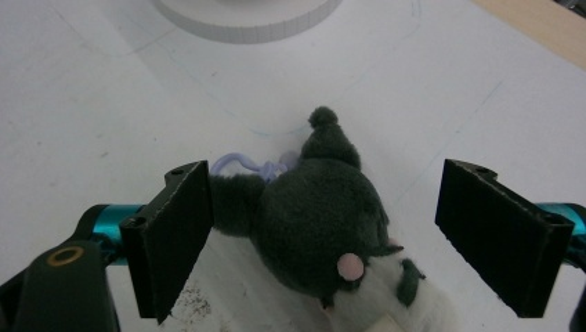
**Question:** the surface at (x=264, y=72) or the surface at (x=167, y=212) nearer to camera
**Answer:** The surface at (x=167, y=212)

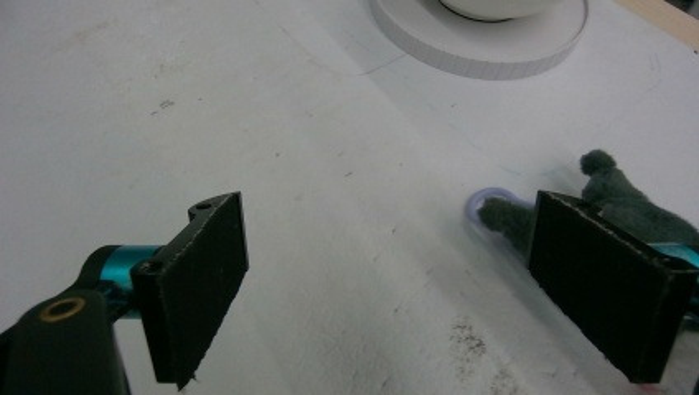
**Question:** the surface at (x=149, y=120) or the surface at (x=353, y=321) nearer to camera
**Answer:** The surface at (x=353, y=321)

